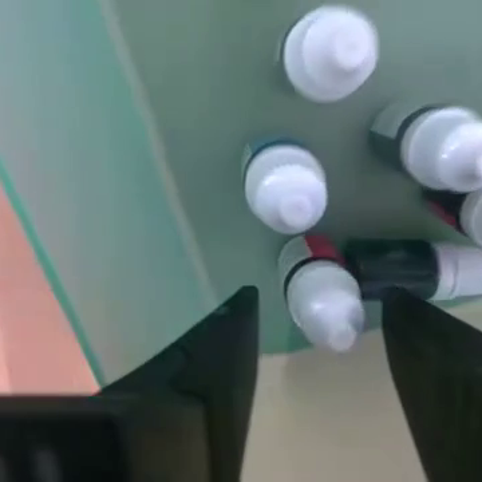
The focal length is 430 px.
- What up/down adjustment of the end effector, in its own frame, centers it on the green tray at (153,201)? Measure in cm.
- 2.1 cm up.
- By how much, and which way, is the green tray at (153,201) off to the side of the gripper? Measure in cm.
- 4.5 cm to the left.
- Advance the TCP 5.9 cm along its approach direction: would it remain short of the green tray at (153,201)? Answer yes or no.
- No.
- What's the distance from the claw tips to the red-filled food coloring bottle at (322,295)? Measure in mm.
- 11 mm.
